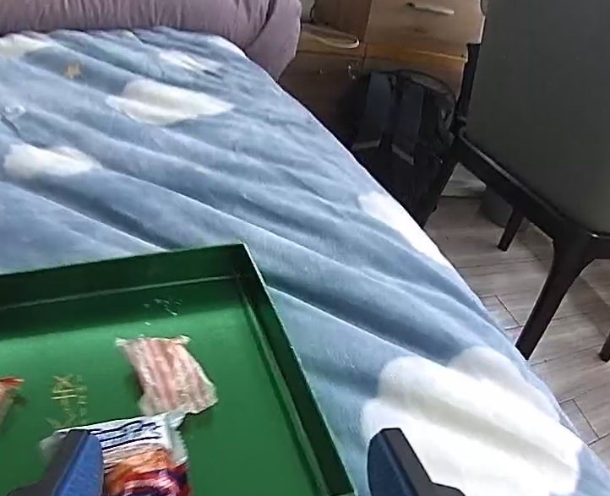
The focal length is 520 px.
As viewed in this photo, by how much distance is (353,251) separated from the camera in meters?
0.469

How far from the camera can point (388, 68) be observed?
1639mm

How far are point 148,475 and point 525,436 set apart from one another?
25.9 cm

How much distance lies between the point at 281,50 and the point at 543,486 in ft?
3.758

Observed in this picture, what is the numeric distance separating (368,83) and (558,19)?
2.610ft

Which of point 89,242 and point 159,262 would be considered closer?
point 159,262

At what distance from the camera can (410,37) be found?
1.616m

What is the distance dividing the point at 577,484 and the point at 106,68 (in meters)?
0.813

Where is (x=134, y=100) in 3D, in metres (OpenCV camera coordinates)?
(-0.233, -0.211, 0.686)

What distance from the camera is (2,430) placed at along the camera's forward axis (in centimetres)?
26.6

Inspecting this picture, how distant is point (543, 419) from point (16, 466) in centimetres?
36.5

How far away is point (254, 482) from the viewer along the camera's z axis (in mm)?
276

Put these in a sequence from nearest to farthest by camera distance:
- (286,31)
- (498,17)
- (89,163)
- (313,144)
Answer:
(89,163)
(313,144)
(498,17)
(286,31)

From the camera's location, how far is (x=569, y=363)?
3.845 ft

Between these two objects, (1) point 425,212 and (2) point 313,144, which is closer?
(2) point 313,144

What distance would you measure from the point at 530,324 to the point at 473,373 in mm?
648

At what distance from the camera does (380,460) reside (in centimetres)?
10.6

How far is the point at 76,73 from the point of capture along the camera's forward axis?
0.754m

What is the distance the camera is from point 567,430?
348mm

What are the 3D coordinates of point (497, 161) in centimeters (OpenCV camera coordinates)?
(38.5, -17.6, 98.4)

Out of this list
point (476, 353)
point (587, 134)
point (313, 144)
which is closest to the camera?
point (476, 353)

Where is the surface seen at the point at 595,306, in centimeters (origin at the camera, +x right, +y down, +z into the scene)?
(89.1, 15.2, 140.7)
